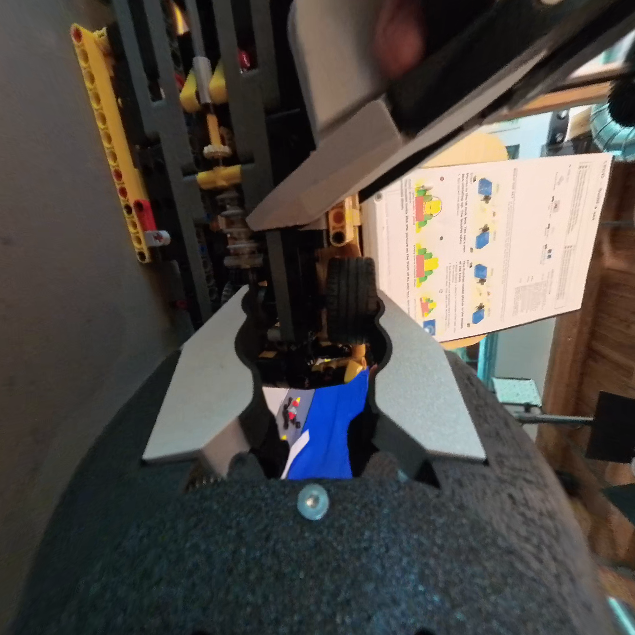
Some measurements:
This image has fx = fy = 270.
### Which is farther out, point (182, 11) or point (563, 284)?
Point (563, 284)

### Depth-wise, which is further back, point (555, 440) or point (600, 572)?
Point (555, 440)

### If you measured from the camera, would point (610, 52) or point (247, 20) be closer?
Point (247, 20)

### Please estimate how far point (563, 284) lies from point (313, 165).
About 640 mm

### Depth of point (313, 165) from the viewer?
About 90 mm

